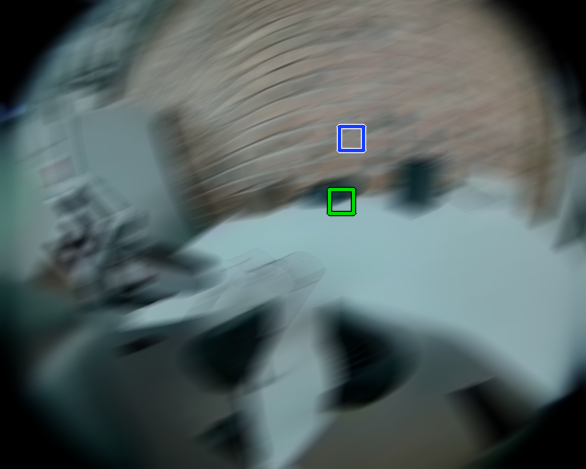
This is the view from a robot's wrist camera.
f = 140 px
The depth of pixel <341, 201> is 41 cm.
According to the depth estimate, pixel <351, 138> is 38 cm from the camera.
